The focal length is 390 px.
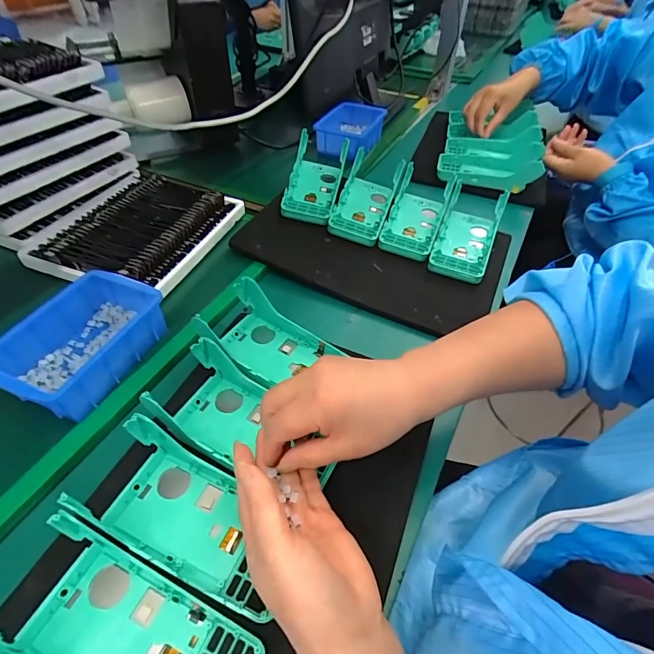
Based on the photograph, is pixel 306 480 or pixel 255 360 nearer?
pixel 306 480

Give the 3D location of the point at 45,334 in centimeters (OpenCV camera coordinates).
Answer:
(-28.7, 0.8, 40.2)

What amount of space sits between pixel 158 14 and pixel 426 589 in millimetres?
871

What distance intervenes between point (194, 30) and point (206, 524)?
70.1cm

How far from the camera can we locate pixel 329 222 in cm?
55.4

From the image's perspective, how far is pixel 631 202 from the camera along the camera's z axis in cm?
63.8

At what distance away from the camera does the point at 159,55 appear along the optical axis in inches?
28.15

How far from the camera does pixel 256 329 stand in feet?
1.473

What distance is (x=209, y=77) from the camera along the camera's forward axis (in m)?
0.669

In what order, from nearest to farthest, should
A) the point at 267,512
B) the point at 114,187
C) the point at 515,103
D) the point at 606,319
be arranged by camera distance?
the point at 267,512, the point at 606,319, the point at 114,187, the point at 515,103

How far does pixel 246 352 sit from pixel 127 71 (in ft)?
2.113

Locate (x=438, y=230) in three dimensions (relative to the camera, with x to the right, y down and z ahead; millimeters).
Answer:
(163, -141, 575)

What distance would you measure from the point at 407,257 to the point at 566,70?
1.976 ft

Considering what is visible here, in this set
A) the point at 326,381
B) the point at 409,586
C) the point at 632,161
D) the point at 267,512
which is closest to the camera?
the point at 267,512

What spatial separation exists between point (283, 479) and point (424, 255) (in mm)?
357

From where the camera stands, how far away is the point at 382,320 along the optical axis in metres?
0.488

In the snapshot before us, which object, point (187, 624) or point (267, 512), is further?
point (187, 624)

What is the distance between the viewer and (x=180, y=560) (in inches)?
11.65

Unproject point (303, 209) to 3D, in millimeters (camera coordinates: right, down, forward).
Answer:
(-34, -172, 577)

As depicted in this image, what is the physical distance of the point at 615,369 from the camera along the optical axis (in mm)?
296

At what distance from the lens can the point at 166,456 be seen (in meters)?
0.348

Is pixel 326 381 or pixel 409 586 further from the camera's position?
pixel 409 586

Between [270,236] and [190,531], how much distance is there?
14.43 inches
